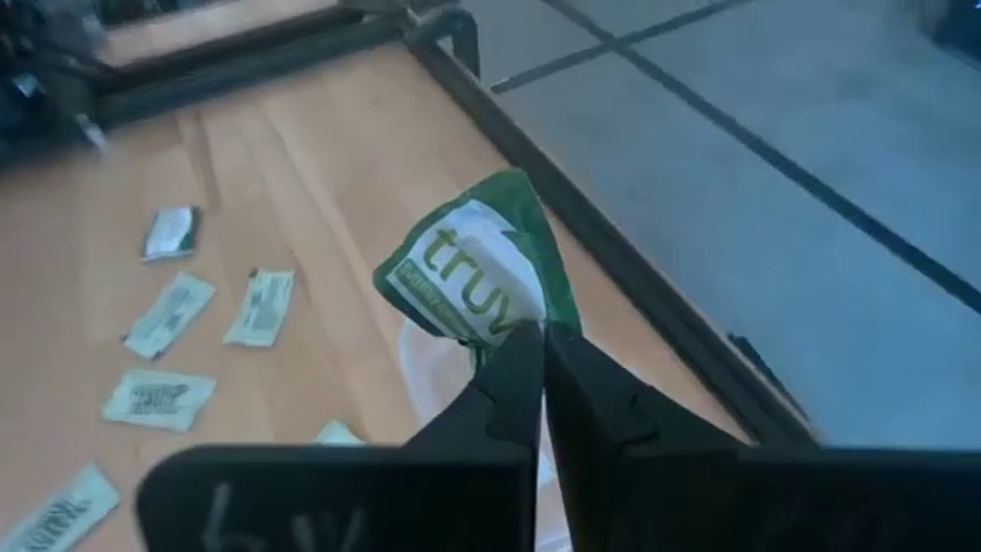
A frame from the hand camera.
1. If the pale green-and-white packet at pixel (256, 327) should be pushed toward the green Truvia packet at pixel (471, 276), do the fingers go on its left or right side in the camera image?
Left.
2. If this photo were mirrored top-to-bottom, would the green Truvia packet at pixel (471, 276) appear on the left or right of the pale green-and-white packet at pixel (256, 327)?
Right.
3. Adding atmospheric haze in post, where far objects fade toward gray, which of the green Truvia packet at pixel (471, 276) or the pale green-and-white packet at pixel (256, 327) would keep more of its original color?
The green Truvia packet.
